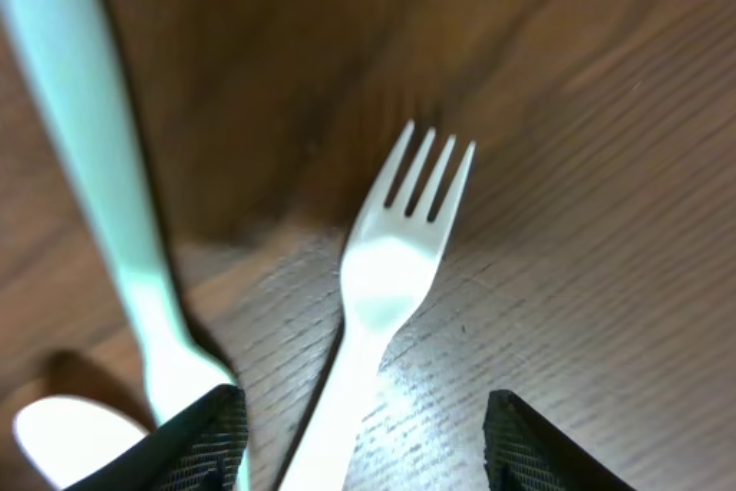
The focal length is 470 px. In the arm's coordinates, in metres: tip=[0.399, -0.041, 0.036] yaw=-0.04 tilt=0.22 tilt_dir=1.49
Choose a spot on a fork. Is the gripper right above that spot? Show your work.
Fork: pixel (398, 240)
Going straight down, the gripper lands at: (361, 340)
Error right in the picture: about 0.010 m
Error up in the picture: about 0.030 m
Picture right, in the arm's axes = (cos(yaw), sin(yaw)) = (cos(-0.04), sin(-0.04)) = (0.999, -0.040)
Picture up, in the arm's axes = (-sin(yaw), cos(yaw)) = (0.040, 0.999)
Move = error right * picture right + error up * picture up = 0.010 * (0.999, -0.040) + 0.030 * (0.040, 0.999) = (0.011, 0.030) m
Target = tip + move = (0.399, -0.041) + (0.011, 0.030) = (0.410, -0.011) m
Length of the move = sqrt(0.011^2 + 0.030^2) = 0.032 m
Lined up (within 0.02 m)? 0.032 >= 0.02, so no
